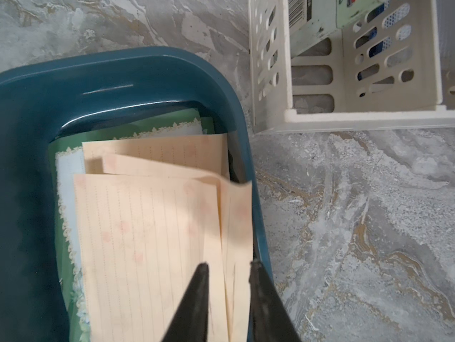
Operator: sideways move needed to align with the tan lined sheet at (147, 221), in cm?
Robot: left 5.9
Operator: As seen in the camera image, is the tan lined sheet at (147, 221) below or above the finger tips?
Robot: above
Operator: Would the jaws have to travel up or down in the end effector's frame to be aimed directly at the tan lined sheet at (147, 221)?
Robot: down
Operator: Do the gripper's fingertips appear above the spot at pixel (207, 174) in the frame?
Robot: no
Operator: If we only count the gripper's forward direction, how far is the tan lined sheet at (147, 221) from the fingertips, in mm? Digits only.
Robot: 60
